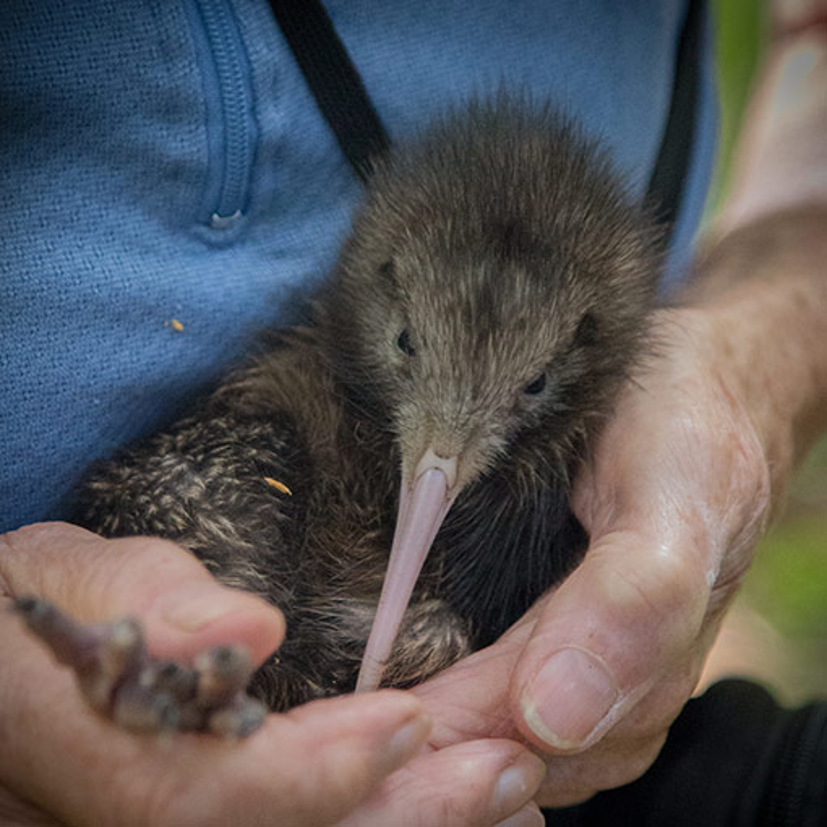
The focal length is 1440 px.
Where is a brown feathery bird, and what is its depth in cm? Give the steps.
Position in the image: (415, 407)
Endpoints: (255, 689), (600, 149)
Size in the image = sqrt((600 - 255)^2 + (689 - 149)^2) = 641 px
Real size: about 12.5 cm
Depth = focal length * real size / size in the image = 1440 * 12.5 / 641 = 28.1 cm
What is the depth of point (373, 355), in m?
0.290
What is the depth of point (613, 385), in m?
0.293
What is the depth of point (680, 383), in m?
0.290
